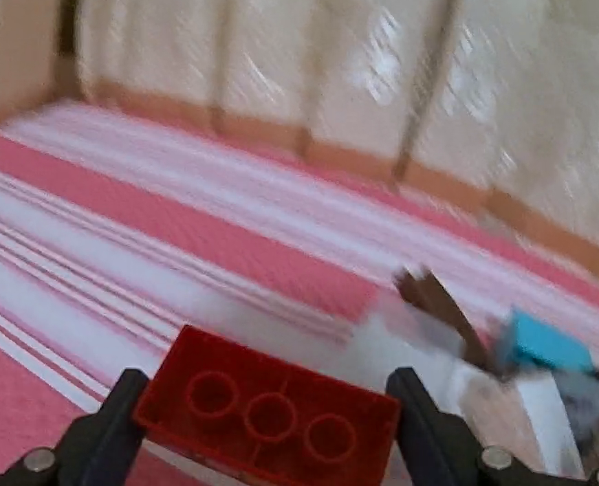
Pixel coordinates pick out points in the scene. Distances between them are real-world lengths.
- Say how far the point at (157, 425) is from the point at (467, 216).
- 38.0 centimetres
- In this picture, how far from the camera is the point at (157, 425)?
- 8.9 centimetres
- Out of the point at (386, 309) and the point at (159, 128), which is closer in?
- the point at (386, 309)
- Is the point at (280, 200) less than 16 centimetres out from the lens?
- no
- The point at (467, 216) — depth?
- 40.2 centimetres
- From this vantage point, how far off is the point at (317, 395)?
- 10.3 centimetres
